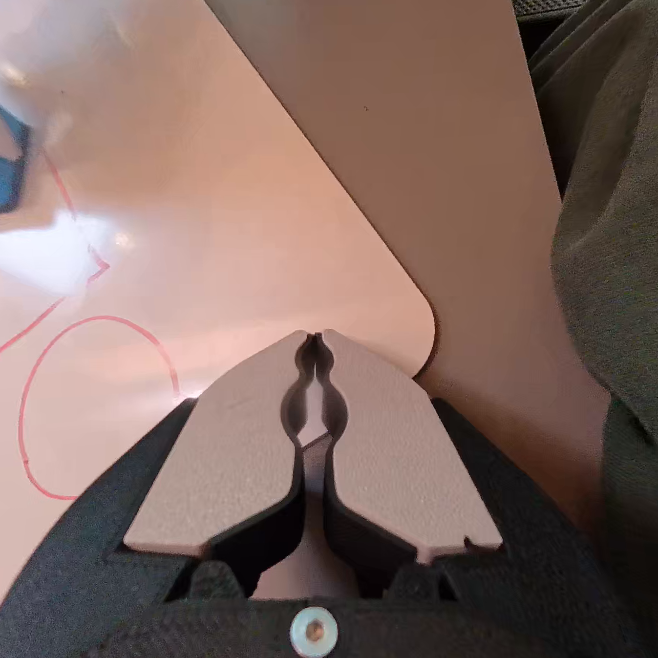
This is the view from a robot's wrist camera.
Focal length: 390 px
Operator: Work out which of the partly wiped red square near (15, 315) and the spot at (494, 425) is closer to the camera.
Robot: The spot at (494, 425)
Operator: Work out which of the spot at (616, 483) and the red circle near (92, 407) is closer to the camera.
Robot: The spot at (616, 483)
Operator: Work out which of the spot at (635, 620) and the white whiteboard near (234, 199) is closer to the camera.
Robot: The spot at (635, 620)
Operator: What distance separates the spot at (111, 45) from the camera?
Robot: 21.4 cm
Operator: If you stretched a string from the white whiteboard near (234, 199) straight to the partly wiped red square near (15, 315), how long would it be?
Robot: 12.3 cm
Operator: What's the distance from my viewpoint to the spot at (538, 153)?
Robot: 14.8 cm
